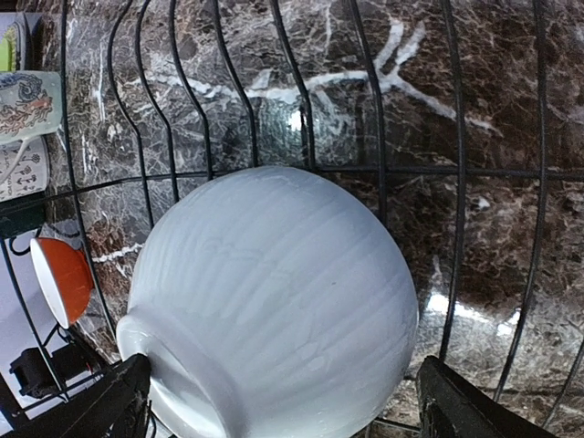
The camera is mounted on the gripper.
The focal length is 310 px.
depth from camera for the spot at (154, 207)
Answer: 8.3 inches
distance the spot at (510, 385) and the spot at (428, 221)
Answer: 3.6 inches
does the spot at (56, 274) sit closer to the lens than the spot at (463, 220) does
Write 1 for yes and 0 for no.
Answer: 0
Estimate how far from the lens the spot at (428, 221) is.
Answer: 4.4 inches
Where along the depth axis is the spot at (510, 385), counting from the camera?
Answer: 4.1 inches
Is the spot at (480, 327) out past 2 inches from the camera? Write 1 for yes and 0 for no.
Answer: 1
